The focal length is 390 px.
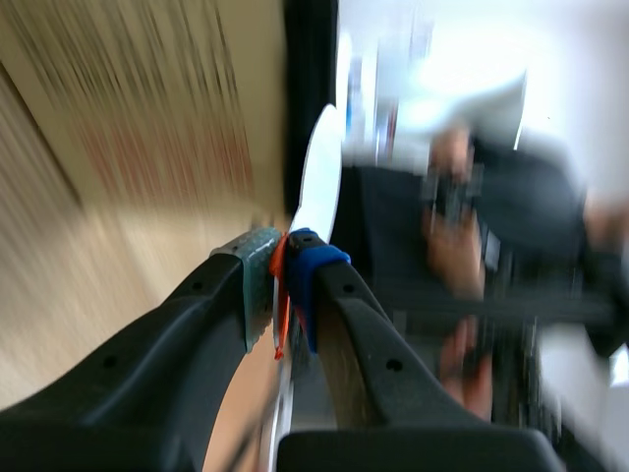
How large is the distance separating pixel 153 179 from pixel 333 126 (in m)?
0.077

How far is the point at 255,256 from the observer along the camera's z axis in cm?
9.5

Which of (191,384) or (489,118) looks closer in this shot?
(191,384)

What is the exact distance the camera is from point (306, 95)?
13.0 cm

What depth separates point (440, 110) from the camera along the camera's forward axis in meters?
2.448

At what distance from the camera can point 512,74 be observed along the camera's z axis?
2.270 meters

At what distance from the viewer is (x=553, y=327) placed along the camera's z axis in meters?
0.733

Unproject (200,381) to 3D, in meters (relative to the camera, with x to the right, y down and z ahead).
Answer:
(-0.024, 0.029, 0.075)

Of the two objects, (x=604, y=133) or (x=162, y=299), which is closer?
(x=162, y=299)

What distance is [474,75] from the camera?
7.577 feet

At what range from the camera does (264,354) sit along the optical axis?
563mm

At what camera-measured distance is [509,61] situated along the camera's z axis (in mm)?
2224

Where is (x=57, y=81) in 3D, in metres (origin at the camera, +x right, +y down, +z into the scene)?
(-0.092, -0.053, 0.132)

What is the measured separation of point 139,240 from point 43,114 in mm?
98

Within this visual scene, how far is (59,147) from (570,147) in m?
2.632

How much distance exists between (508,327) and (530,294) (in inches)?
3.19

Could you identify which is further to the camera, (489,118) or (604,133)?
(489,118)
